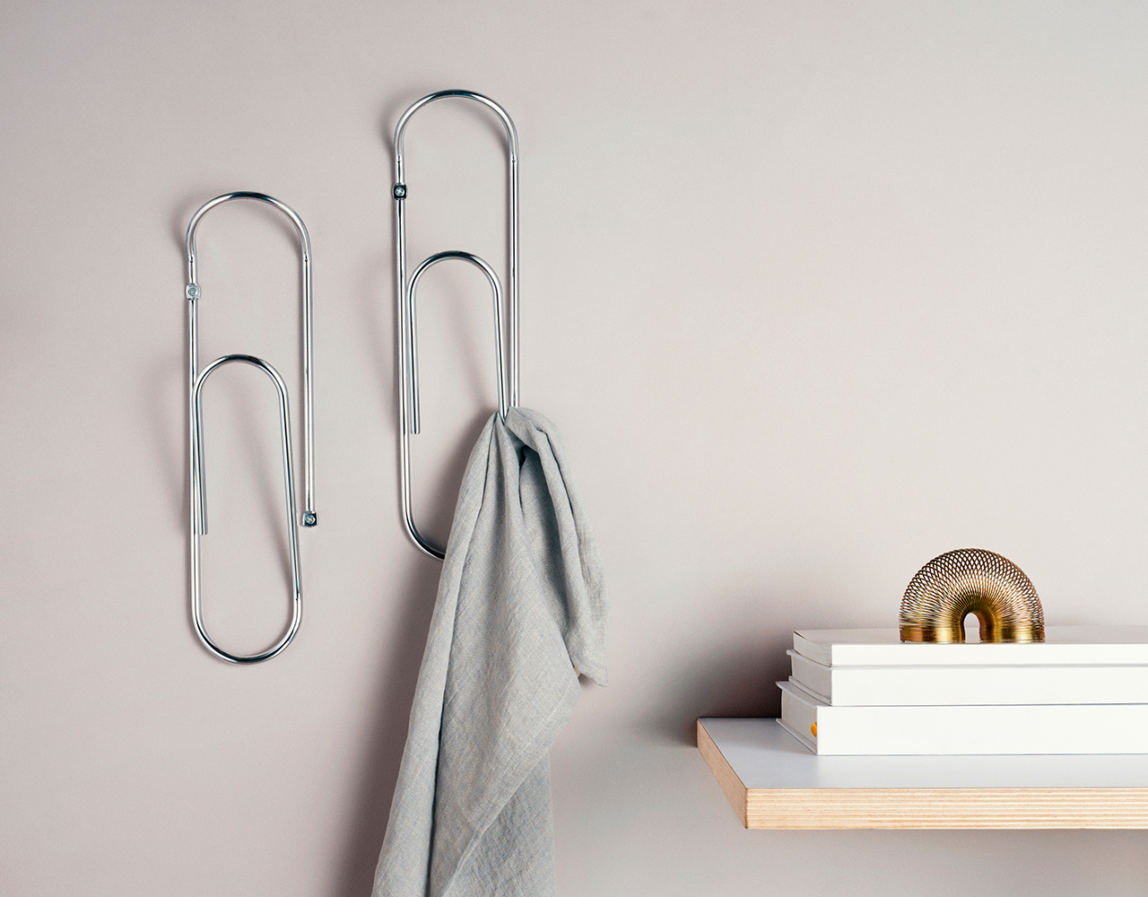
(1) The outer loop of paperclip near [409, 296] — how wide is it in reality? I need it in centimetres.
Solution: 8.7 cm.
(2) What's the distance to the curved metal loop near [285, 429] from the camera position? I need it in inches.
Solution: 34.5 in.
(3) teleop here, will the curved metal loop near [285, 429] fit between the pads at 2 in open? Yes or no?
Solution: No.
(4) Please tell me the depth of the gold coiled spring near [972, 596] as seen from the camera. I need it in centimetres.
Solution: 76.0 cm.
